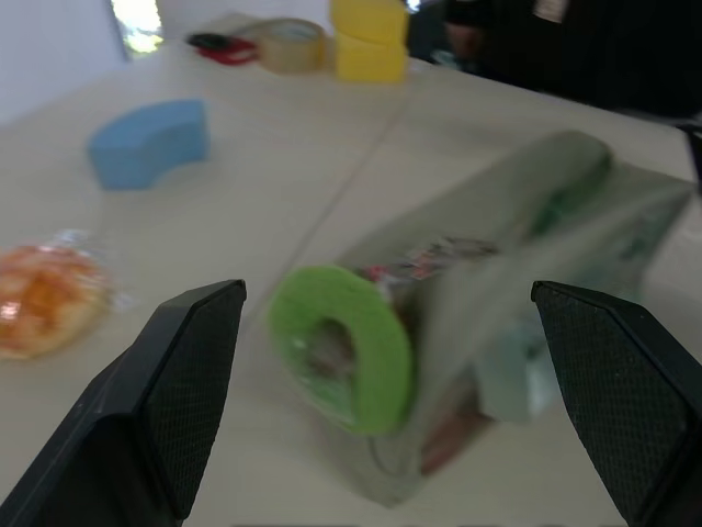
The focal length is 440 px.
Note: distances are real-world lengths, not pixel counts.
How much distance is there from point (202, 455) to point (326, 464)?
212mm

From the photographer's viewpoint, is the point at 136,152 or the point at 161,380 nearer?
the point at 161,380

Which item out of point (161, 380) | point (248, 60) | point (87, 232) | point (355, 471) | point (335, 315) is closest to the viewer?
point (161, 380)

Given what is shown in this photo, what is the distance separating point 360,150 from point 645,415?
47.9cm

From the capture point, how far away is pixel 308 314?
199mm

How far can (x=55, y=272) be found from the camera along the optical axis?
30.5 centimetres

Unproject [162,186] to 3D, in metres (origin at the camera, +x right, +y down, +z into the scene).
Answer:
(-0.189, -0.078, 0.434)

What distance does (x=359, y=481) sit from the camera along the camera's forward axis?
26.1cm

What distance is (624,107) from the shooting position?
0.784m

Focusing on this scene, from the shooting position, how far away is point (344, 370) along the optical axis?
0.636 ft

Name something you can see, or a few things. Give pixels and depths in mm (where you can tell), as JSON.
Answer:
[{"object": "keychain", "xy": [422, 262], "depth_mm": 193}, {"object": "pouch", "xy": [517, 264]}]

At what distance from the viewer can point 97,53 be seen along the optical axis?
2.667 feet

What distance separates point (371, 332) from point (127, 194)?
341mm

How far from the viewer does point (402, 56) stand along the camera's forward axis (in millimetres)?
654

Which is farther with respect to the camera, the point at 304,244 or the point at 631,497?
the point at 304,244

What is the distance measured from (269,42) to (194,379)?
2.121 feet

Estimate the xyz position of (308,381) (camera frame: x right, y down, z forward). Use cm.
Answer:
(-1.9, 5.4, 20.0)

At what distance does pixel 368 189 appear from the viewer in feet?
1.535
